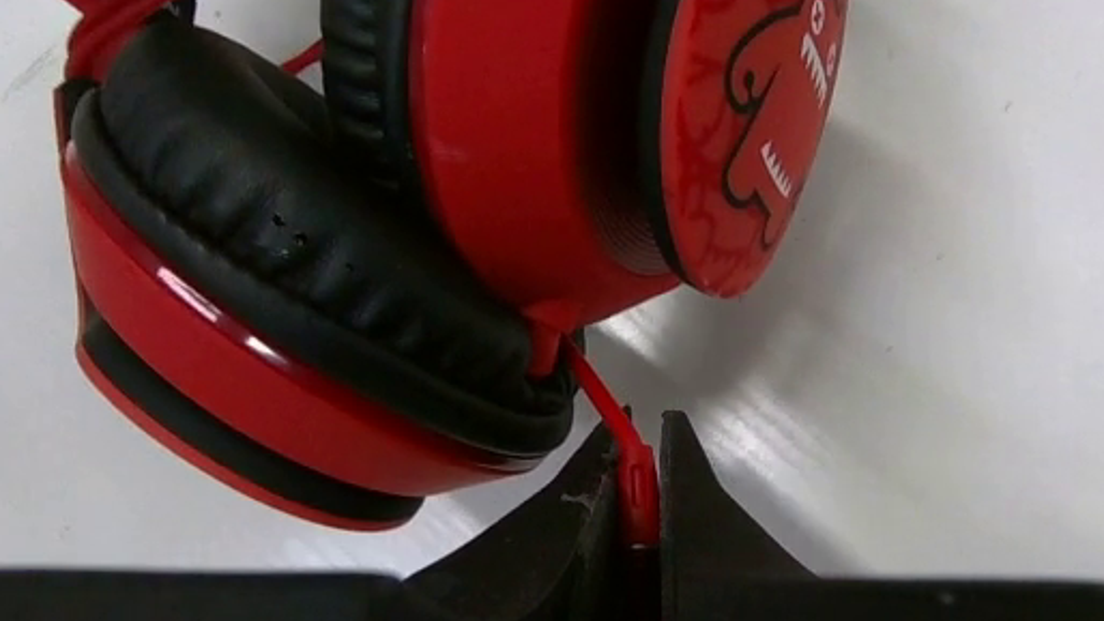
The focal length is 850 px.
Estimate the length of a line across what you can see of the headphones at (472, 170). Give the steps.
Actual size ~ 10.2 cm
Edge pixels: (63, 170), (808, 170)
Apparent size = 808 - 63 = 745 px
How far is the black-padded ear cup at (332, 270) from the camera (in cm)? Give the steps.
Actual size ~ 7.3 cm
Edge pixels: (119, 57), (517, 455)
Apparent size = sqrt((517 - 119)**2 + (455 - 57)**2) = 563 px
Distance = focal length * actual size / apparent size = 850 * 7.3 / 563 = 11.0 cm
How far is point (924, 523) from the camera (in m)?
0.193
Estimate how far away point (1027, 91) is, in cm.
21.1
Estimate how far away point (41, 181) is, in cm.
25.1
